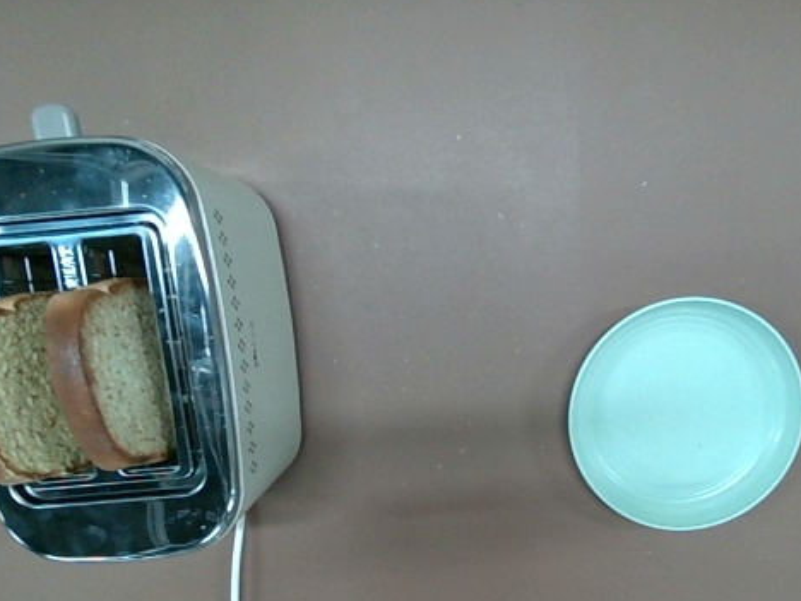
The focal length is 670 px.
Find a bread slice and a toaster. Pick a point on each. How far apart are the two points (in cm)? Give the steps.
Bread slice: pixel (108, 377), depth ~ 35.3 cm
Toaster: pixel (59, 211), depth ~ 36.5 cm
Gap in the image plane ~ 9.9 cm
Depth gap = 36.5 - 35.3 = 1.2 cm
Straight-line distance = sqrt(gap in the image plane**2 + depth gap**2) = sqrt(9.9**2 + 1.2**2) = 10.0 cm
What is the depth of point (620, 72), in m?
0.527
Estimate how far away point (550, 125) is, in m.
0.534
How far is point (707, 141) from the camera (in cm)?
53.5
